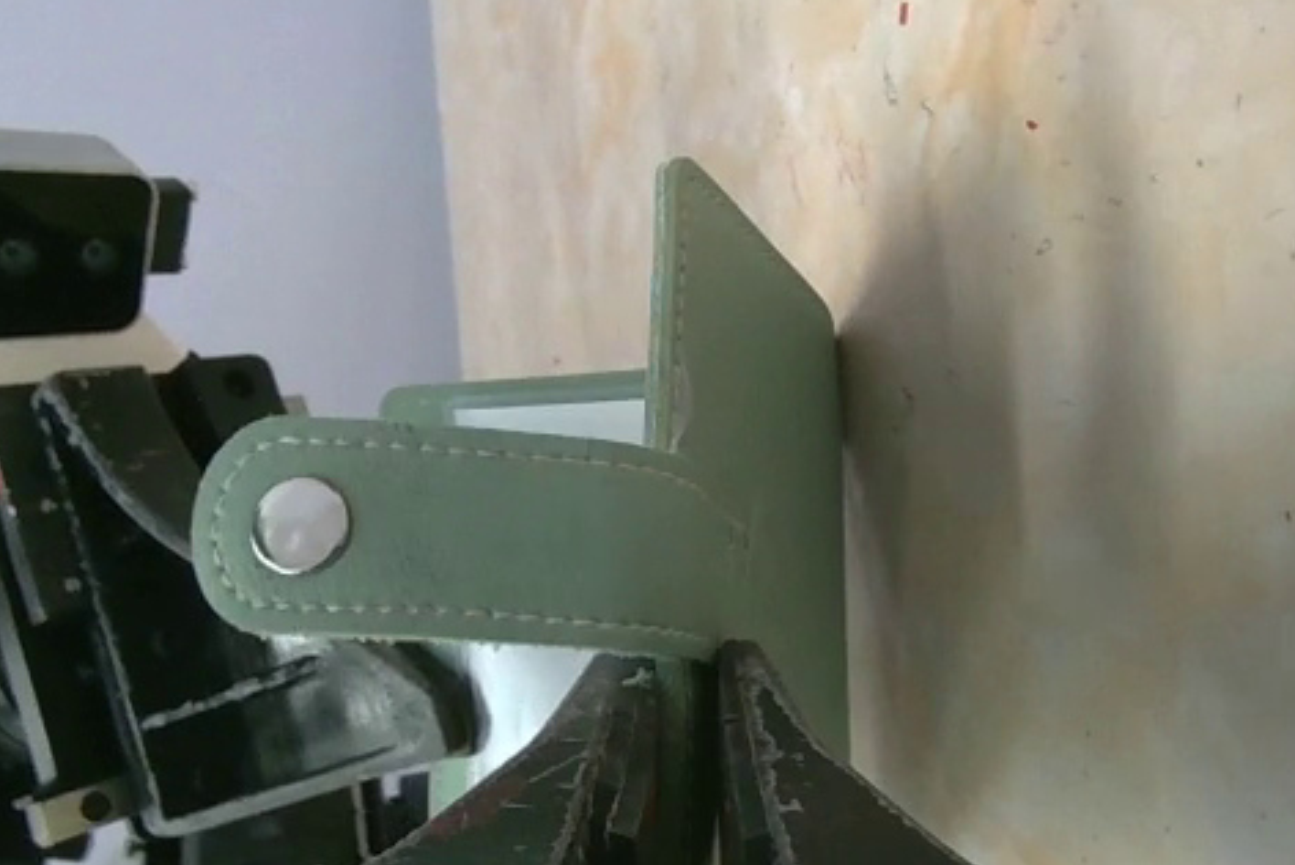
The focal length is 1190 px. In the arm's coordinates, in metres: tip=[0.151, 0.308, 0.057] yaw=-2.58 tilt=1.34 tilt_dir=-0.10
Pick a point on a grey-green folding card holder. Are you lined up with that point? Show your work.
Grey-green folding card holder: at (654, 547)
Where the gripper would land if lowered straight down: (1019, 631)
Error right in the image ≈ 0.021 m, after correcting for the viewing angle (in raw pixels, the point is left of the landing spot)
Error up in the image ≈ 0.021 m
Image right, in the arm's axes = (cos(yaw), sin(yaw)) = (cos(-2.58), sin(-2.58)) = (-0.846, -0.533)
Image up, in the arm's axes = (-sin(yaw), cos(yaw)) = (0.533, -0.846)
Move = error right * image right + error up * image up = 0.021 * (-0.846, -0.533) + 0.021 * (0.533, -0.846) = (-0.007, -0.029) m
New position = tip + move = (0.151, 0.308) + (-0.007, -0.029) = (0.144, 0.279) m
Distance to move = sqrt((-0.007)^2 + (-0.029)^2) = 0.030 m
Lined up (within 0.02 m)? 0.030 >= 0.02, so no
